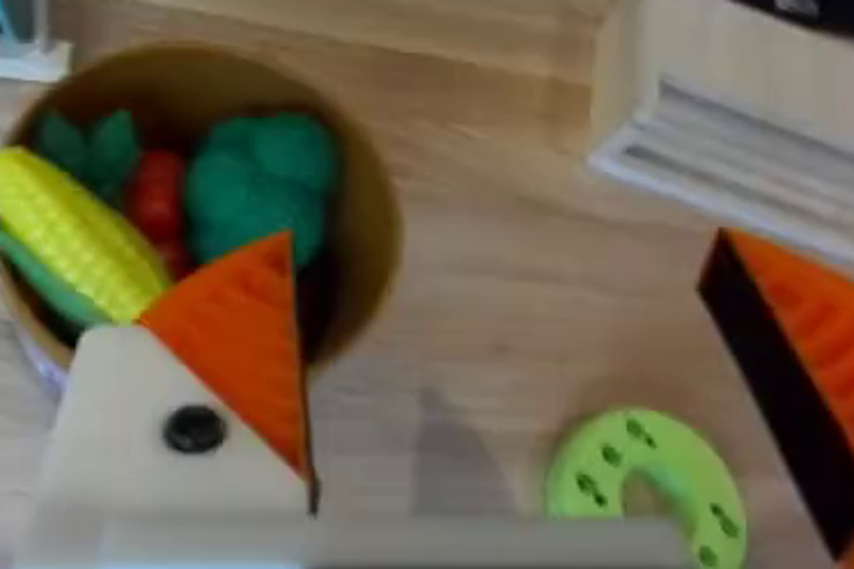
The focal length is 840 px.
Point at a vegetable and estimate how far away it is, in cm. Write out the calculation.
Position in the image: (65, 235)
Opposite edges: (25, 273), (98, 200)
Apparent size = sqrt((98 - 25)^2 + (273 - 200)^2) = 103 px
Physical size ≈ 3.1 cm
Depth = focal length * physical size / apparent size = 840 * 3.1 / 103 = 25.3 cm
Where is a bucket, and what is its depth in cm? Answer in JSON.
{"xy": [193, 198], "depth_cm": 29.8}
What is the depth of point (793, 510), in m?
0.397
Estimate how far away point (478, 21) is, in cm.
49.6
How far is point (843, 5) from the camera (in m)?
2.127
